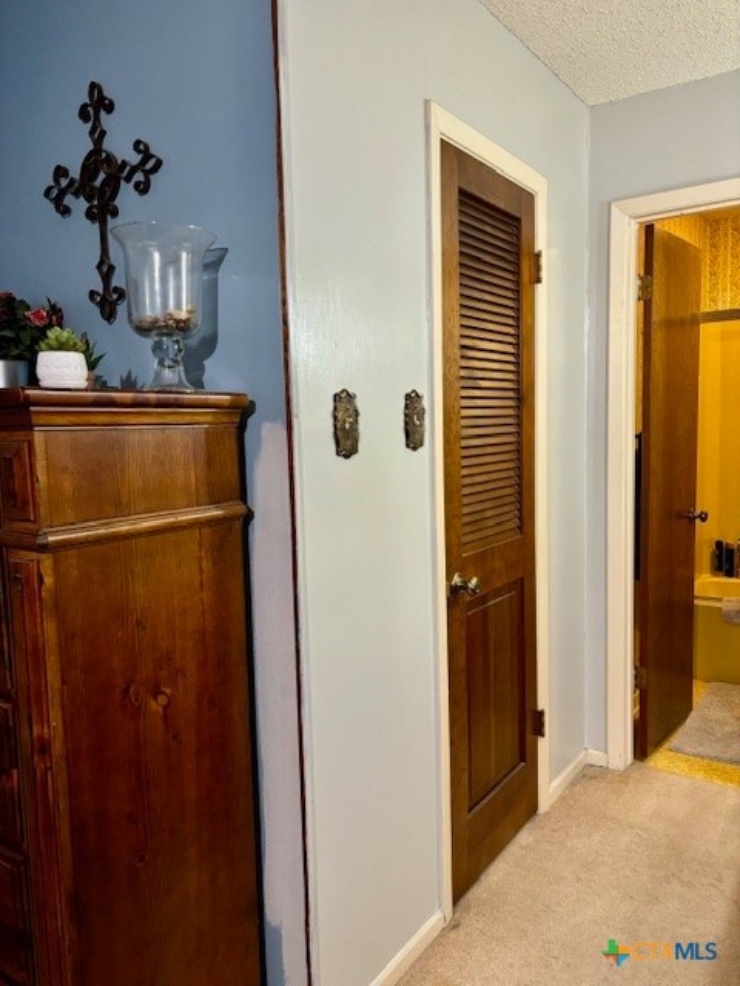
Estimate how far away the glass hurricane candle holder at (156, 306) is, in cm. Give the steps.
Edge pixels: (166, 223), (151, 387)
True span ≈ 32.3 cm
Span in pixels = √((166 − 151)² + (387 − 223)²) = 165 px
Focal length ≈ 740 px
Distance from the camera = focal length × true span ÷ span in pixels = 740 × 32.3 ÷ 165 = 144.9 cm
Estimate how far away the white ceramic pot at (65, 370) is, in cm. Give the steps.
Edge pixels: (35, 370), (88, 370)
True span ≈ 9.8 cm
Span in pixels = 88 − 35 = 53 px
Distance from the camera = focal length × true span ÷ span in pixels = 740 × 9.8 ÷ 53 = 136.8 cm
